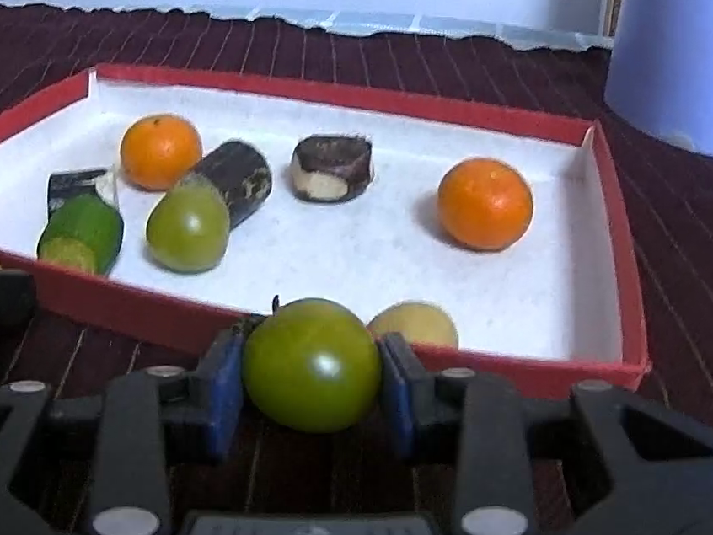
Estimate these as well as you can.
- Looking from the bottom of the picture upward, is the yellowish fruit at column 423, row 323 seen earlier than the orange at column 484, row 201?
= yes
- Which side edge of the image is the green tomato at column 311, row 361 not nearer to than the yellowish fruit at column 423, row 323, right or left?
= right
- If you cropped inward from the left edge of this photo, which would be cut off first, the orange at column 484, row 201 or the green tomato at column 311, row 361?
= the green tomato
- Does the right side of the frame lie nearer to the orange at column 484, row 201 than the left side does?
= yes
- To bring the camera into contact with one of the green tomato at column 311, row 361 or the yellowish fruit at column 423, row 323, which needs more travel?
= the yellowish fruit
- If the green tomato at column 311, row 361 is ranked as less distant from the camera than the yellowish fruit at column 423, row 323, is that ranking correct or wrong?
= correct
